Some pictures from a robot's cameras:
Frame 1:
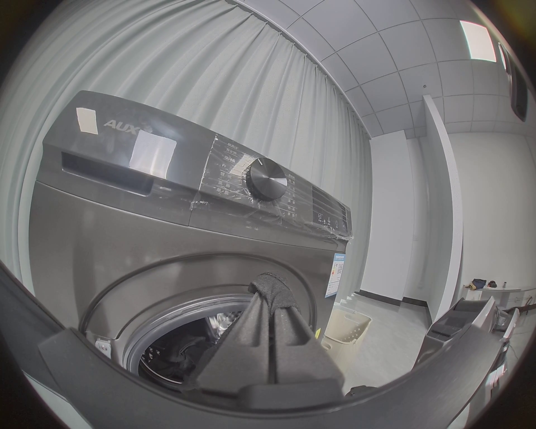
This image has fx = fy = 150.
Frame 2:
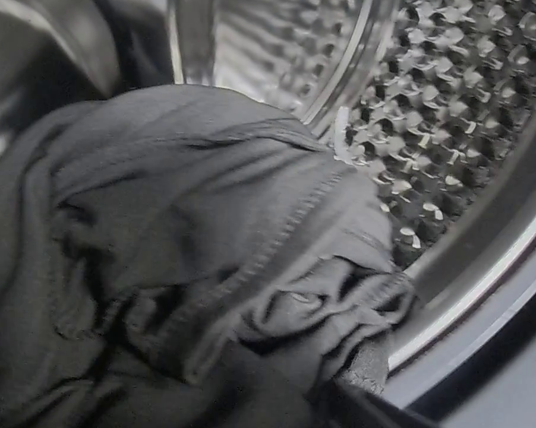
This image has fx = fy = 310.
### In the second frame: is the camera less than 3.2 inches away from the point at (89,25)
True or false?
false

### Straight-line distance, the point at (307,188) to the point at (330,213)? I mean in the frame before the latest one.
Taking depth into account, the point at (307,188) and the point at (330,213) are 3 inches apart.

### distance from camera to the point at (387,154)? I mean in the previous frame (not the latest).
Along the camera's viewing axis, the point at (387,154) is 82 inches out.

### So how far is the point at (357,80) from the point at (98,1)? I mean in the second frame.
Taking depth into account, the point at (357,80) and the point at (98,1) are 10 inches apart.

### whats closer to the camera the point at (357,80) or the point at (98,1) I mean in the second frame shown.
In the comparison between the point at (357,80) and the point at (98,1), the closer to the camera is the point at (98,1).

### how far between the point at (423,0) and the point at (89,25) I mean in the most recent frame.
distance from the point at (423,0) to the point at (89,25) is roughly 11 inches

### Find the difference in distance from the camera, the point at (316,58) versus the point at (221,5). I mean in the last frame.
The distance from the camera to the point at (316,58) minus the distance to the point at (221,5) comes out to 5 inches.

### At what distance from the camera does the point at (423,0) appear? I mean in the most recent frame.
The depth at the point at (423,0) is 10 inches.

